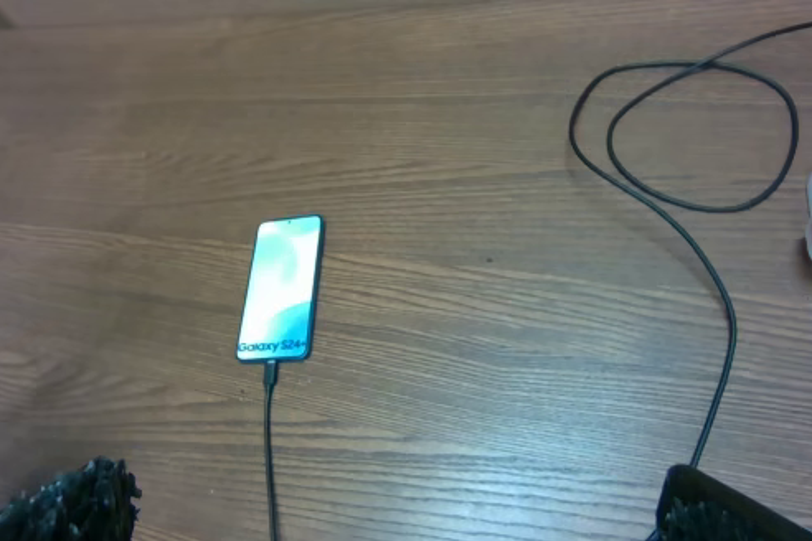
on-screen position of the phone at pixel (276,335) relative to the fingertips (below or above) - Above.
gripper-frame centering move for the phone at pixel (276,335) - Left 12.2 cm, down 17.8 cm.
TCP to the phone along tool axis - 37.7 cm.
